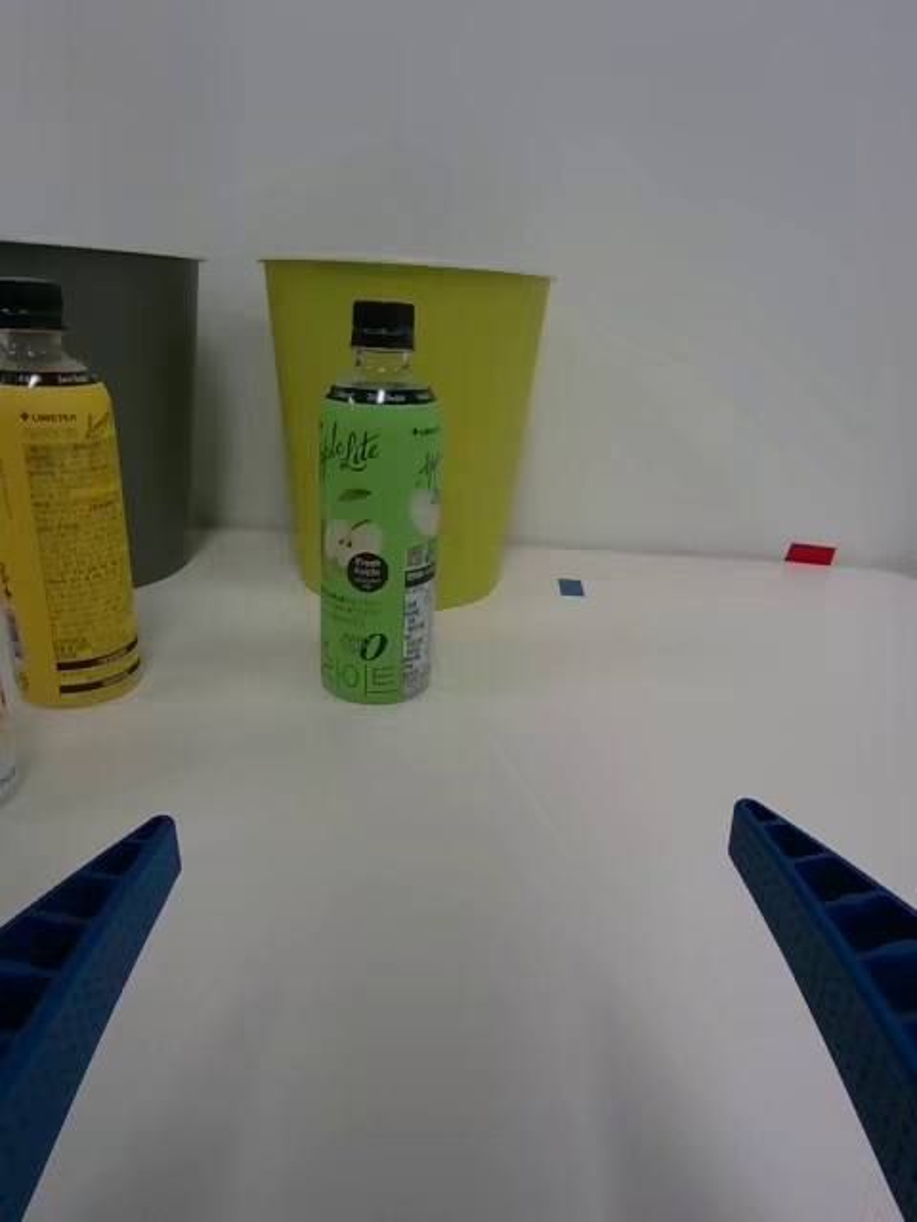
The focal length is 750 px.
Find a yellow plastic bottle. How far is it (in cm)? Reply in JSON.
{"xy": [65, 524], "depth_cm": 35.5}
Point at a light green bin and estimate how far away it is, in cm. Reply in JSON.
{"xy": [476, 421], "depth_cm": 49.8}
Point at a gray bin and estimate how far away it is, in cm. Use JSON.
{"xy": [134, 411], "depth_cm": 50.6}
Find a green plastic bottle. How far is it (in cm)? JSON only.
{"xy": [379, 516], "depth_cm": 36.9}
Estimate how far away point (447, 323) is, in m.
0.456
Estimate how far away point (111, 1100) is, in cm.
20.8
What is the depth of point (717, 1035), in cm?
23.8
